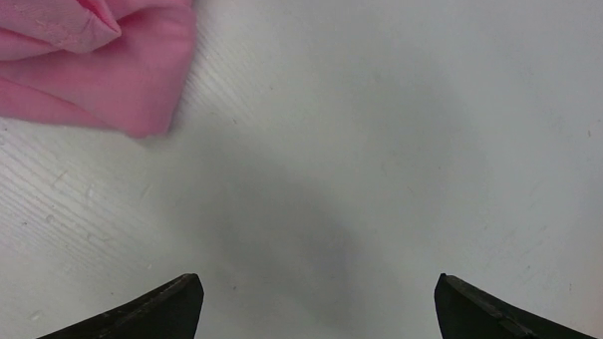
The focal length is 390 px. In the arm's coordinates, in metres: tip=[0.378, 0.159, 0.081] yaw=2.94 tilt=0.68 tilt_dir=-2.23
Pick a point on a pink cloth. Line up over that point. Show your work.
Pink cloth: pixel (92, 58)
Where the gripper would land: (271, 233)
Gap right in the image ≈ -0.076 m
Gap up in the image ≈ 0.086 m
Image right, in the arm's axes = (cos(yaw), sin(yaw)) = (cos(2.94), sin(2.94)) = (-0.980, 0.200)
Image up, in the arm's axes = (-sin(yaw), cos(yaw)) = (-0.200, -0.980)
Move = gap right × image right + gap up × image up = -0.076 × (-0.980, 0.200) + 0.086 × (-0.200, -0.980) = (0.057, -0.099) m
Goal = tip + move = (0.378, 0.159) + (0.057, -0.099) = (0.435, 0.060) m
Distance to move = √(0.057² + (-0.099)²) = 0.114 m
Lined up before moving (within 0.02 m)? 0.114 ≥ 0.02, so no
